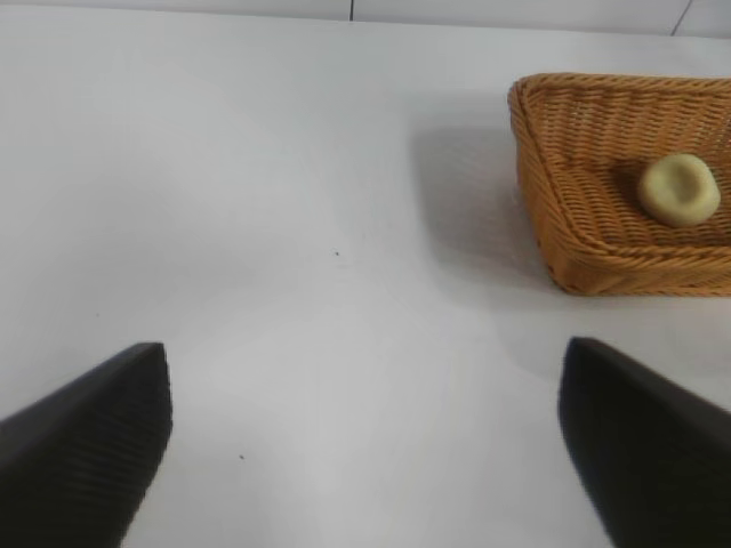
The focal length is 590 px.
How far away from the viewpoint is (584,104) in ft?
1.605

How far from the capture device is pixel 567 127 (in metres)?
0.504

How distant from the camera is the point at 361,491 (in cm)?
35.3

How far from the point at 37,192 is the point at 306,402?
280mm

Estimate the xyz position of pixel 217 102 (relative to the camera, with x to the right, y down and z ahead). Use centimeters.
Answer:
(-14.6, -14.7, 55.7)

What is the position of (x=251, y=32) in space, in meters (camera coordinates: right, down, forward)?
(-0.128, -0.240, 0.629)

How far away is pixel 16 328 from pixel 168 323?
98 millimetres

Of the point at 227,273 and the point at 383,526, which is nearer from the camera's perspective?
the point at 383,526

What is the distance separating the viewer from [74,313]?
40.9cm

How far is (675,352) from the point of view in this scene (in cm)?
43.2

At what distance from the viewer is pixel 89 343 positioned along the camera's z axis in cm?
39.6

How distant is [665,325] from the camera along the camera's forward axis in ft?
1.459

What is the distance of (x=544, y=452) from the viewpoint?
14.88 inches

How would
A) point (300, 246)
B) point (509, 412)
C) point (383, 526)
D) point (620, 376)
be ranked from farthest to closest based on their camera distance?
point (300, 246) → point (509, 412) → point (383, 526) → point (620, 376)

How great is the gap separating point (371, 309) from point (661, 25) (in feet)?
1.720

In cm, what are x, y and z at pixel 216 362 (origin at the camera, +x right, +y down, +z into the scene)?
(-10.4, 7.0, 39.6)

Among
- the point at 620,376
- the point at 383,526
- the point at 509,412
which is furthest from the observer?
the point at 509,412

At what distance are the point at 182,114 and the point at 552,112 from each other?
0.327 metres

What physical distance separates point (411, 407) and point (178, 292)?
185mm

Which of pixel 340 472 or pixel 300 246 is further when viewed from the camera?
pixel 300 246

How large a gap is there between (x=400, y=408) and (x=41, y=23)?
21.08 inches

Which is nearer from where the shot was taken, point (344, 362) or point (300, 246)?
point (344, 362)

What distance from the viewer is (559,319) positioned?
441mm
